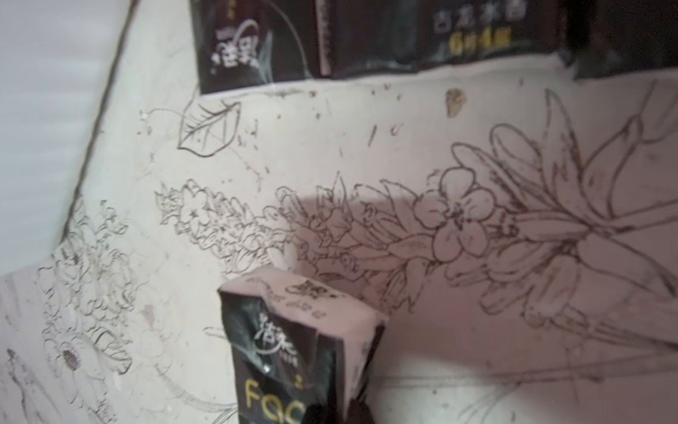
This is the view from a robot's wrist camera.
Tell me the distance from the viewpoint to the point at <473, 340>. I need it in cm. 10.2
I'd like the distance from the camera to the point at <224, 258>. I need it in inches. 6.0
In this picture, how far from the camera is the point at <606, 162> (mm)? 79
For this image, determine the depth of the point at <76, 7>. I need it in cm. 14.1
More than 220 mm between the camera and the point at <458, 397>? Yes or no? No.
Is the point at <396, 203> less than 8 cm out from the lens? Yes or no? No.
